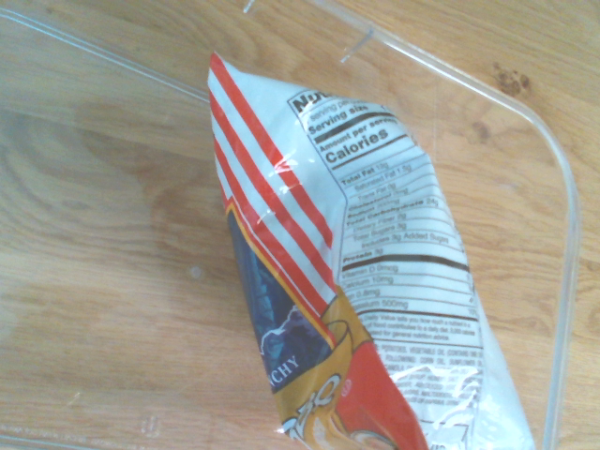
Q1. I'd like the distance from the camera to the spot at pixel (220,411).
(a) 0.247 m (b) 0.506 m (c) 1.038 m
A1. a

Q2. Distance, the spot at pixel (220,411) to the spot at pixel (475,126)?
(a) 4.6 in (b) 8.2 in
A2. b

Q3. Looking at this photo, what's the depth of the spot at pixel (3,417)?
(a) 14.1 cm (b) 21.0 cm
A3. b

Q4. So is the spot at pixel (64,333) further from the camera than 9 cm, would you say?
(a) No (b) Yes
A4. b

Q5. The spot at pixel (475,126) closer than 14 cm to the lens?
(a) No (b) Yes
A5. a

